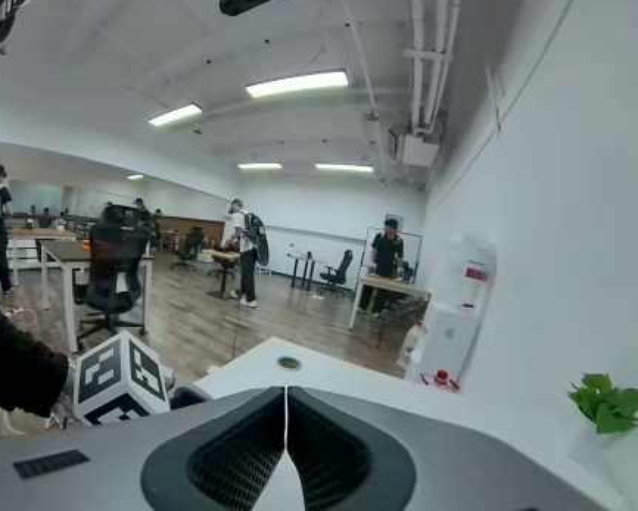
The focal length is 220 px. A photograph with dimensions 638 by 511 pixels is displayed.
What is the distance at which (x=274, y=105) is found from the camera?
3380mm

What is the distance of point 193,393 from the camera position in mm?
239

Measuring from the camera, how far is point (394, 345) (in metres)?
2.71

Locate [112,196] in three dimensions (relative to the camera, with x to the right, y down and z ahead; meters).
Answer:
(-4.873, -1.538, 3.997)

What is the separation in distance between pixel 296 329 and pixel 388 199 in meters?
3.96

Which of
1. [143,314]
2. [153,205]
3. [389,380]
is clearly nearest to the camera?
[389,380]

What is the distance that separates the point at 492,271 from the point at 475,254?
150 mm

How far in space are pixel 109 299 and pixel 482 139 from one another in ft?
10.97

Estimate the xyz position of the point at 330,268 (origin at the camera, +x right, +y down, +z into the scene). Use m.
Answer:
(0.277, 0.307, 5.187)

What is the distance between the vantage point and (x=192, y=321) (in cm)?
222.8

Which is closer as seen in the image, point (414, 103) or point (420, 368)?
point (420, 368)

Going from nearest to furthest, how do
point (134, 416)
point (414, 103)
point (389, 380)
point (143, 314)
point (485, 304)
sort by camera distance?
point (134, 416) → point (389, 380) → point (485, 304) → point (143, 314) → point (414, 103)

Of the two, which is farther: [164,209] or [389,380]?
[164,209]

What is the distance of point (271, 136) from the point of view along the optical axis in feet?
14.37

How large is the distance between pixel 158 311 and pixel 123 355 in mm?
2795

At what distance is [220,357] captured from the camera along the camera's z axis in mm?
1701

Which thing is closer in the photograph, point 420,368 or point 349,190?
point 420,368

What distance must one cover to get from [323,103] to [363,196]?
2.57 m

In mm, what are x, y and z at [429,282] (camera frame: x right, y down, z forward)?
(1605, 364, 3080)

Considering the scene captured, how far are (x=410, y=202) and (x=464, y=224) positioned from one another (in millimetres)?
3519

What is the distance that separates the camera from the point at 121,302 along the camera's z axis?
139.4 centimetres

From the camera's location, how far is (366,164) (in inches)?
195.45

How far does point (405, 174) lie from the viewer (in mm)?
4936
